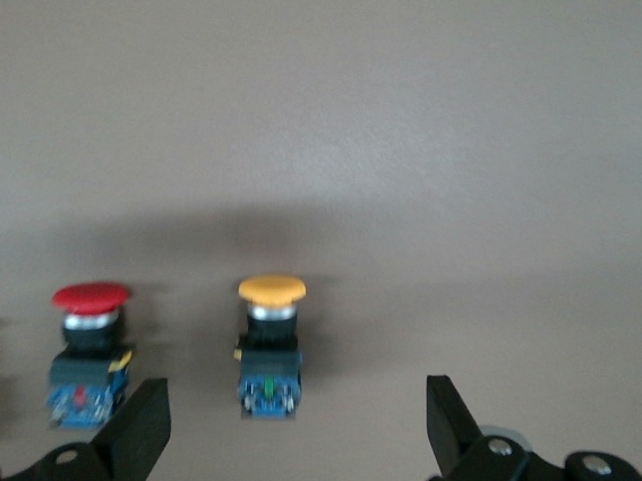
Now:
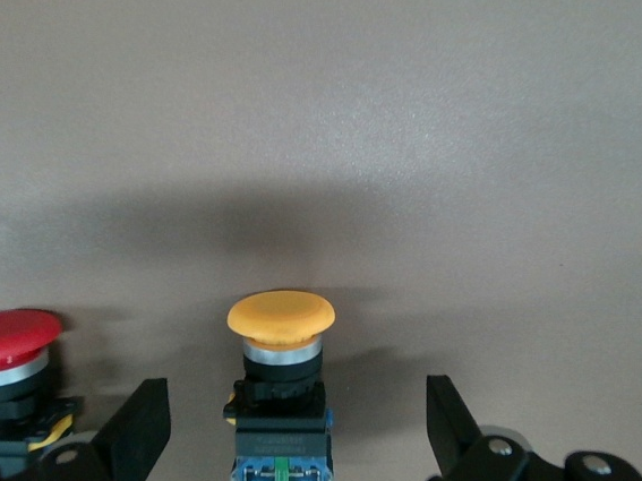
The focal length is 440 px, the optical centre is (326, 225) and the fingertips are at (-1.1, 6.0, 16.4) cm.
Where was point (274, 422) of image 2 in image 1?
[265, 354]
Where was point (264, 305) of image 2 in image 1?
[261, 282]
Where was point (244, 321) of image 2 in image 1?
[249, 292]
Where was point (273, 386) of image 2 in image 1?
[265, 333]
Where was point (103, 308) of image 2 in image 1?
[153, 284]
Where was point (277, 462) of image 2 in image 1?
[266, 379]
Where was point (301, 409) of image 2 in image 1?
[282, 346]
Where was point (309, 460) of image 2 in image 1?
[286, 378]
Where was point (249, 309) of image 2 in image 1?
[252, 285]
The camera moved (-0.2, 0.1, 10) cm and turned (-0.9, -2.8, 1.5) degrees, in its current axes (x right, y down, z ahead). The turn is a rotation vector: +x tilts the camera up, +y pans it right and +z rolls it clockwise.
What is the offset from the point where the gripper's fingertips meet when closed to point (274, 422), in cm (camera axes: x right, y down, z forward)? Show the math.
In image 1: (265, 354)
Lens distortion: small
Corrected for the turn = (265, 354) rotated by (0.9, 2.8, -1.5) degrees = (290, 347)
Disparity in y = 347 − 422 = -75 px
Pixels from centre = 347 − 225 = 122 px
Depth = (focal length × move down − pixels from centre × move ahead) ÷ disparity = (440 × 0.1 − 122 × 10) ÷ (-75) = (44 − 1220) ÷ (-75) = -1176 ÷ (-75) = 15.7 cm
Right of the camera = (x − centre x) × depth ÷ focal length = (274 − 326) × 15.7 ÷ 440 = -1.9 cm
Down from the camera = (y − centre y) × depth ÷ focal length = (422 − 225) × 15.7 ÷ 440 = 7.0 cm
From the fingertips = (right, down, depth) − fingertips = (-1.9, 7.0, 15.7) − (-1.1, 6.0, 16.4) = (-0.8, 1.0, -0.7) cm
Would the fingertips close on that exact spot? maybe
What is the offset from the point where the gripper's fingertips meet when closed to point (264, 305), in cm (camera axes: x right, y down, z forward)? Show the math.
In image 1: (261, 282)
Lens distortion: small
Corrected for the turn = (261, 282) rotated by (0.9, 2.8, -1.5) degrees = (284, 276)
Disparity in y = 276 − 305 = -29 px
Pixels from centre = 276 − 225 = 51 px
Depth = (focal length × move down − pixels from centre × move ahead) ÷ disparity = (440 × 0.1 − 51 × 10) ÷ (-29) = (44 − 510) ÷ (-29) = -466 ÷ (-29) = 16.1 cm
Right of the camera = (x − centre x) × depth ÷ focal length = (264 − 326) × 16.1 ÷ 440 = -2.3 cm
Down from the camera = (y − centre y) × depth ÷ focal length = (305 − 225) × 16.1 ÷ 440 = 2.9 cm
From the fingertips = (right, down, depth) − fingertips = (-2.3, 2.9, 16.1) − (-1.1, 6.0, 16.4) = (-1.2, -3.1, -0.3) cm
Would the fingertips close on that exact spot? no
